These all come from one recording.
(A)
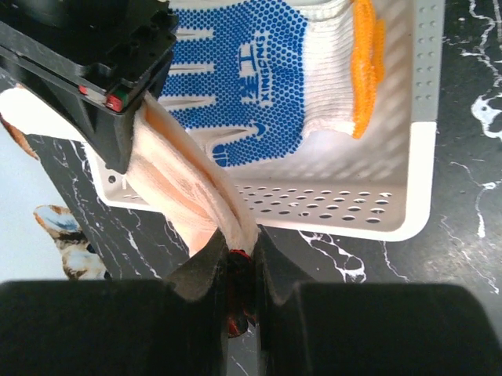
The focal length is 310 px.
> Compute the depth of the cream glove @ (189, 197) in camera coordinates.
Roughly 17.9 cm from the viewpoint.
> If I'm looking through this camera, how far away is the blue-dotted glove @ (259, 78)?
About 23.9 cm.
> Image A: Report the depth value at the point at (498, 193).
Around 20.8 cm.
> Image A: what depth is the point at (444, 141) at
Estimated at 21.6 cm.
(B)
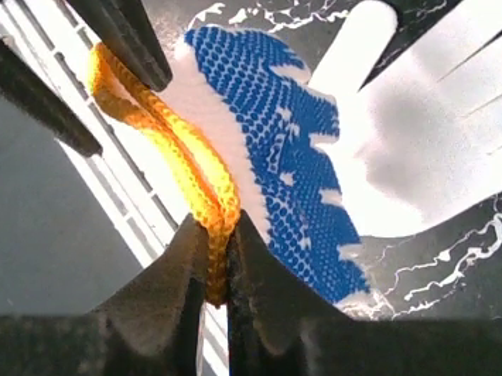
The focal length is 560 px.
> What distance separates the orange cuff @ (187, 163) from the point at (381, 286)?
It comes to 29.1 cm.
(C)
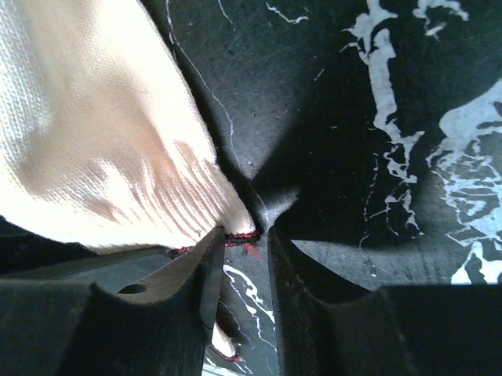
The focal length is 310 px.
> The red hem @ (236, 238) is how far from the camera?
The camera is 15.9 cm from the red hem @ (236, 238).
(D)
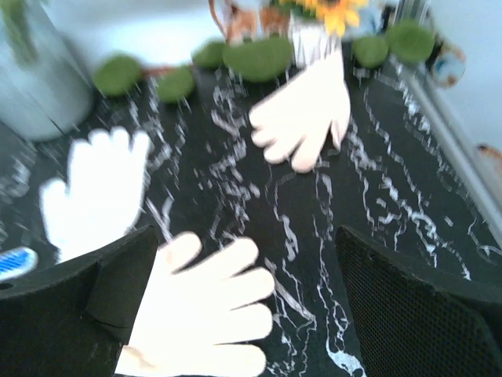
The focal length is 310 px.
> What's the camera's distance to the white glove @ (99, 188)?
Looks like 41.0 cm.
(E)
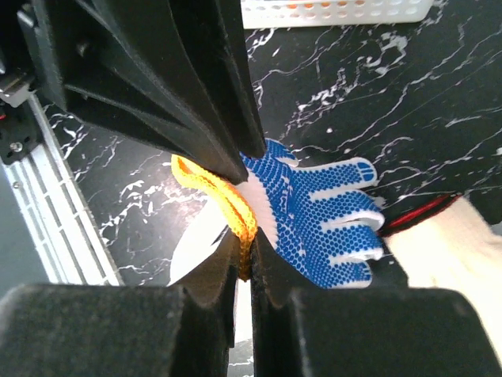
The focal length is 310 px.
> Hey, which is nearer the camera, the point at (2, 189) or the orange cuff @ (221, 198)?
Going with the orange cuff @ (221, 198).
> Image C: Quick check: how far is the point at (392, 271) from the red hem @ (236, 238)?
7.5 cm or so.
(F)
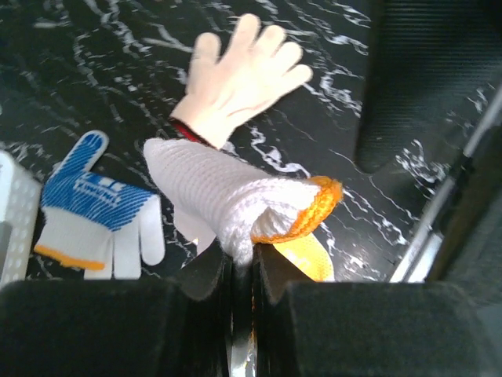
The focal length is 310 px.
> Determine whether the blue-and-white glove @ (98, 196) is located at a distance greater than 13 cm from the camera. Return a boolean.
True
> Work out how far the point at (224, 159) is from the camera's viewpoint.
Close to 13.0 cm.
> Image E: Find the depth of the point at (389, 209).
Approximately 28.5 cm.
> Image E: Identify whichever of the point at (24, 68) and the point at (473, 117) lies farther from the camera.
The point at (473, 117), it's more distant.
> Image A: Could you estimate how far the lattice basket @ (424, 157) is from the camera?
Roughly 15.2 cm from the viewpoint.
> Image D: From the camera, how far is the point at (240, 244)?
33.8 cm.
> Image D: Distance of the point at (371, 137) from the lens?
Estimated at 40.1 cm.
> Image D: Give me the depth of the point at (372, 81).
I'd estimate 45.9 cm.
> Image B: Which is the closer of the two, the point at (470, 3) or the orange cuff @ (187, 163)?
the orange cuff @ (187, 163)
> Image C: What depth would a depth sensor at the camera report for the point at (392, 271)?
13.1 cm or so.
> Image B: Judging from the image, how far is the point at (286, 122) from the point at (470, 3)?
19.7 cm or so.
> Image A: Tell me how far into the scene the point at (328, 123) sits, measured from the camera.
About 21.5 cm from the camera.
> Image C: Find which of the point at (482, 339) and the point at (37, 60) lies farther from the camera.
The more distant is the point at (37, 60).
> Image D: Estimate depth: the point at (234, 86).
About 49.4 cm.
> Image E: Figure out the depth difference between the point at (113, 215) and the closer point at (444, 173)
Around 10.0 cm deeper.
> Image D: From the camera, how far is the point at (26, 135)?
Its depth is about 48.3 cm.
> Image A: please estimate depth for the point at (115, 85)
Maybe 13.5 cm.
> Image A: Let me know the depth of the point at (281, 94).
The depth is 23.1 cm.
